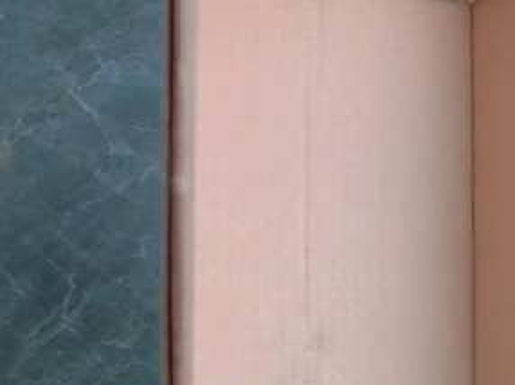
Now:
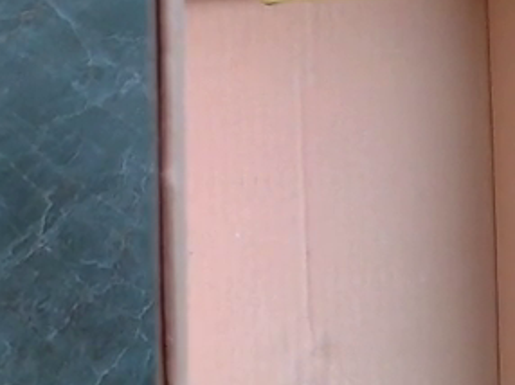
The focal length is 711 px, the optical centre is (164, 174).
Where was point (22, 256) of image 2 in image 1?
[47, 336]
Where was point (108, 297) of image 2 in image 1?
[128, 376]
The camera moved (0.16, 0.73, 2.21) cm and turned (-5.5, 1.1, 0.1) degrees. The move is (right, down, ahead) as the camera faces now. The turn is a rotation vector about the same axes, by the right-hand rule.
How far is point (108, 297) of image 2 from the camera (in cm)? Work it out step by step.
In image 1: (128, 376)
Lens distortion: small
Without the rotation = (128, 376) rotated by (5.5, -1.1, -0.1) degrees = (116, 304)
Shift in x = 116 - 108 = 8 px, too small to triangulate
Depth ≈ 29.9 cm
